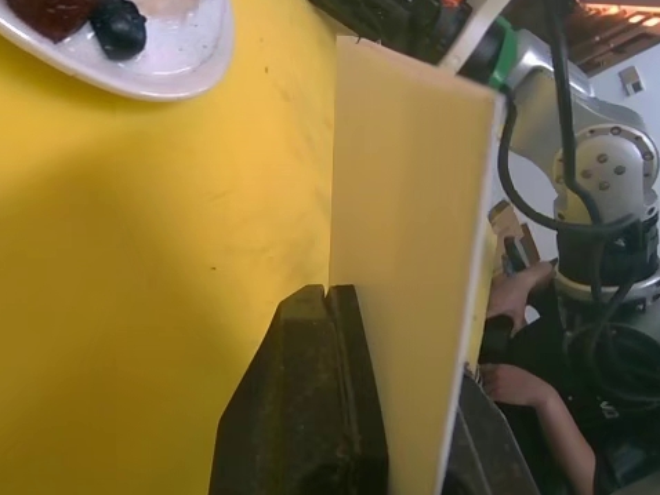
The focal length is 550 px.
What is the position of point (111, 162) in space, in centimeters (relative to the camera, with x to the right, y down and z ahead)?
(-4.9, -1.9, 11.9)

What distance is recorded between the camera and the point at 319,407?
6.2 cm

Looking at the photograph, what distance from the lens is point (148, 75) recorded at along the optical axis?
0.13m

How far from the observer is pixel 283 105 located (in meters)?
0.21

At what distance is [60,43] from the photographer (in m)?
0.11

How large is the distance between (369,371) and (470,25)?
26.0cm

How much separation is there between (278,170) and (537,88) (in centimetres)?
19.3

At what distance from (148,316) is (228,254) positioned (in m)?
0.04

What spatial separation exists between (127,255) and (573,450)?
1.03m

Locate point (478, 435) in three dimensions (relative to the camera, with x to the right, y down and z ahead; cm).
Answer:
(1.7, 2.2, 6.3)

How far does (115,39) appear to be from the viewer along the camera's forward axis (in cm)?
11.5

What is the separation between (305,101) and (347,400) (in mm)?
185

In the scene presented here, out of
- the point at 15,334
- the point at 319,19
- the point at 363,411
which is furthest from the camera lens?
the point at 319,19

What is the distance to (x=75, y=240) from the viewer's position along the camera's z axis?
102 mm

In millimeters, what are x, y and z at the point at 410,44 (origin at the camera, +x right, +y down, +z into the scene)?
(42, -107, 290)

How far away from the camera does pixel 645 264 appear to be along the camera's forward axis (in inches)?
13.78

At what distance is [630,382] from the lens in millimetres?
367

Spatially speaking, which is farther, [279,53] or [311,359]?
[279,53]

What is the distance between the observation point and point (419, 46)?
28.9 centimetres

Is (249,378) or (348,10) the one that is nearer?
(249,378)

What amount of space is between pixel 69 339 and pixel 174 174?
57 mm

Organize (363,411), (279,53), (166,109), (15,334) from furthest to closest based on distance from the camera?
1. (279,53)
2. (166,109)
3. (15,334)
4. (363,411)

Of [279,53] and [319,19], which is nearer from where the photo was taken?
[279,53]
